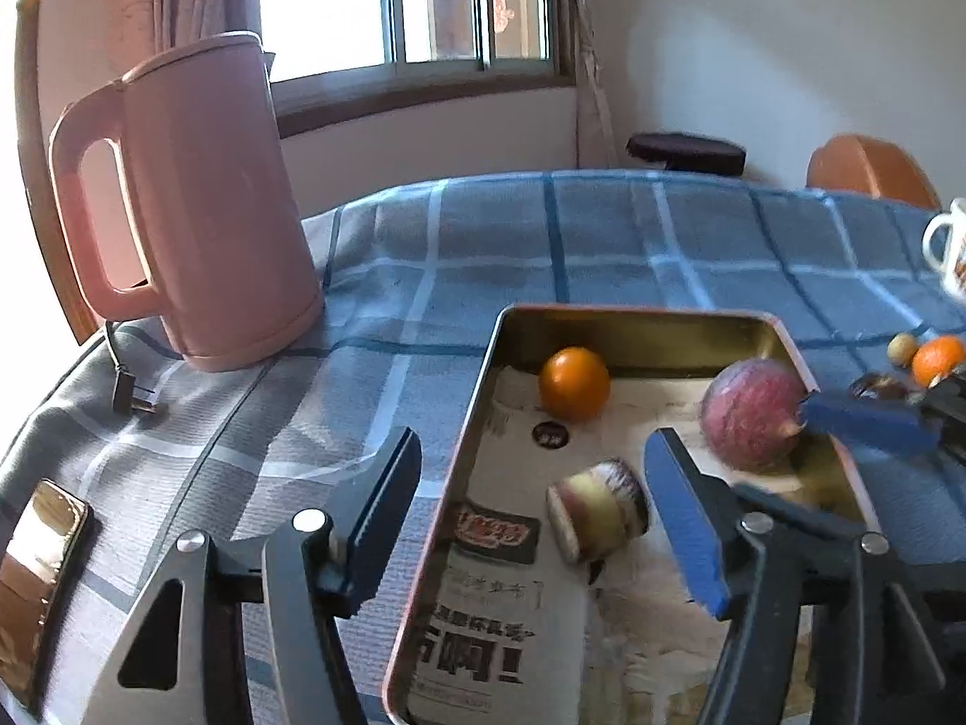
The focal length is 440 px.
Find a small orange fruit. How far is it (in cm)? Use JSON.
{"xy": [574, 381], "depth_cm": 20.3}
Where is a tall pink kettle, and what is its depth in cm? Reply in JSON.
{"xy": [190, 126], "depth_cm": 18.9}
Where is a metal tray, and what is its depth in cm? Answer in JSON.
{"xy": [637, 343], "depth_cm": 23.1}
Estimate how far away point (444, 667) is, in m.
0.106
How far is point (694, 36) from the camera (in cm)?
195.3
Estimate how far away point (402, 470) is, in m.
0.100
